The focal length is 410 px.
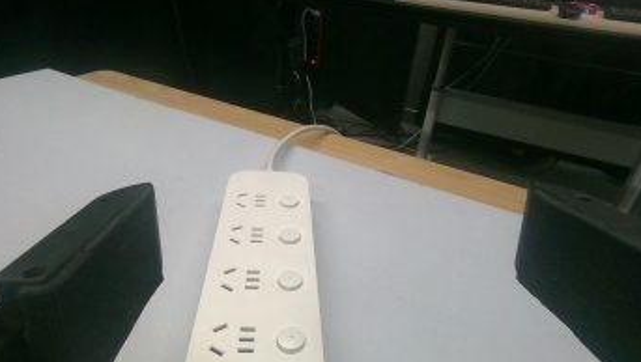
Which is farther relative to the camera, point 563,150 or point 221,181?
point 563,150

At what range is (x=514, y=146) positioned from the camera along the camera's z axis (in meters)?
2.11

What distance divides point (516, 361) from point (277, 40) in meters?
1.71

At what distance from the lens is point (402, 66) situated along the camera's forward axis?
1.83 m

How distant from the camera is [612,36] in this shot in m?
0.94

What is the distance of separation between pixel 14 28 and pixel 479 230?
1.15 metres

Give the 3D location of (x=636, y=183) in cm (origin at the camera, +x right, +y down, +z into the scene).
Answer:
(113.9, 0.9, 153.6)

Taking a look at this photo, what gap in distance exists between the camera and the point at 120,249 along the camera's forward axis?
0.238ft

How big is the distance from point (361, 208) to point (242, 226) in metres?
0.13

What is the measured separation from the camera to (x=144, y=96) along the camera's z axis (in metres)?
0.61

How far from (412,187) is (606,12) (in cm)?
122.9

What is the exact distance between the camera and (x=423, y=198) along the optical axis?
1.331 feet

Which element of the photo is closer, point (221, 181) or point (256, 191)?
point (256, 191)

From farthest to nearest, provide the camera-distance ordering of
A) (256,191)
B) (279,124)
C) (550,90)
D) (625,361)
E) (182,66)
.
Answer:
(550,90) > (182,66) > (279,124) > (256,191) > (625,361)

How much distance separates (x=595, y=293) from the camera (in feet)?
0.25

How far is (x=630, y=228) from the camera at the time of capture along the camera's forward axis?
0.08 m

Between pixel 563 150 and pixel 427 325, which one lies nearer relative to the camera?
pixel 427 325

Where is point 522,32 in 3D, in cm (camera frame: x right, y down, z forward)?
(48.9, -36.2, 100.9)

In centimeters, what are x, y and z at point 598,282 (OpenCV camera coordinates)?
(5.0, 1.8, 7.6)

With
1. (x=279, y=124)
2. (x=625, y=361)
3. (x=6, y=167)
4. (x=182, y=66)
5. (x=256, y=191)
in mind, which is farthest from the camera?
(x=182, y=66)

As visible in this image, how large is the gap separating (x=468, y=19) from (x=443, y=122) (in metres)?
0.83

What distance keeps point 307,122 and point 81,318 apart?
2.24 metres

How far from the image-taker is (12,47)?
95.2 cm
